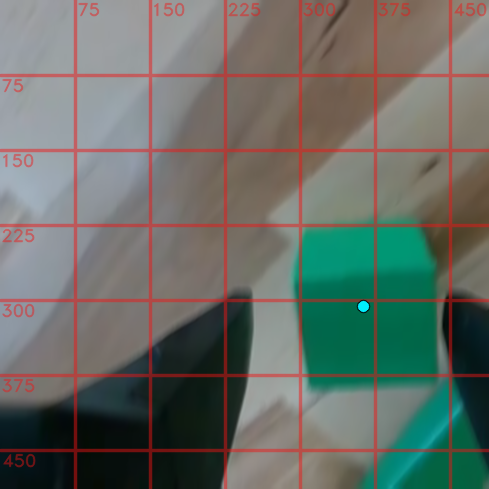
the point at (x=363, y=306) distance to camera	10 cm
